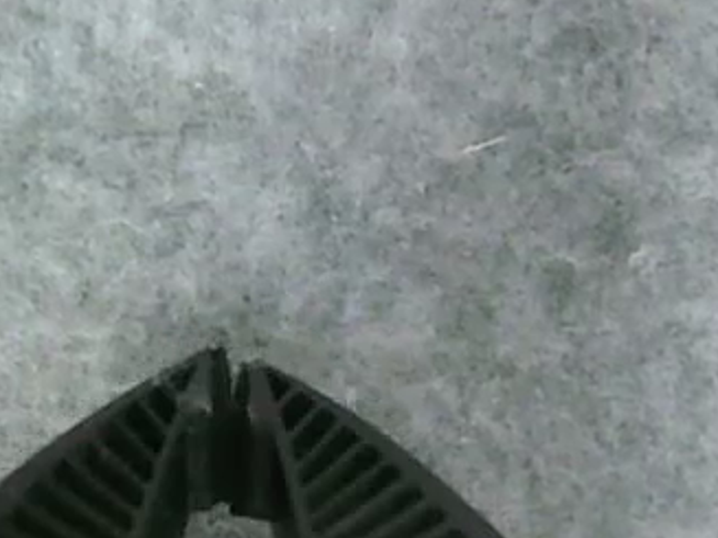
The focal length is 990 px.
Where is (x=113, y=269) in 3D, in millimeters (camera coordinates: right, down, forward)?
(-35, 0, 141)

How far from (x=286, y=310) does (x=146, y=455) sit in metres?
0.041

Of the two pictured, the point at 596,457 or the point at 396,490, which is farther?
the point at 596,457

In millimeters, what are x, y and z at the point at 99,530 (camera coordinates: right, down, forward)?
(-25, 26, 97)

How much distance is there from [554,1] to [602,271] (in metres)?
0.044

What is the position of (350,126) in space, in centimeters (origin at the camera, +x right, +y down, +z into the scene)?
(-0.1, -2.2, 15.0)

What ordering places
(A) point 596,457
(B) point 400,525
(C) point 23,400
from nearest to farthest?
(B) point 400,525, (C) point 23,400, (A) point 596,457

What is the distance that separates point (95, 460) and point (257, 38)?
0.230ft

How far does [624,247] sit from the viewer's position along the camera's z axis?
16.1cm

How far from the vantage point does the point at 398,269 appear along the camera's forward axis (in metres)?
0.151

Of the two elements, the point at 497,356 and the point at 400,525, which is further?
the point at 497,356

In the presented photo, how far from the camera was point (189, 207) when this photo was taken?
14.4 centimetres

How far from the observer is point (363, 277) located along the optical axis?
0.150 metres

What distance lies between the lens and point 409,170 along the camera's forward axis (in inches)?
6.00

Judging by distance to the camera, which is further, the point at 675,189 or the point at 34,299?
the point at 675,189

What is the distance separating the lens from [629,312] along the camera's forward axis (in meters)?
0.160

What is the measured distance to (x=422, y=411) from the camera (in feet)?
0.495

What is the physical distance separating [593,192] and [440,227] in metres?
0.027

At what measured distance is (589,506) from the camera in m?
0.157

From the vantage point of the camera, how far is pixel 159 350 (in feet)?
0.466

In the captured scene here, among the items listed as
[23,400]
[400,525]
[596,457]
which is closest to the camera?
[400,525]

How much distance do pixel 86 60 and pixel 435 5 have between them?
0.179 ft
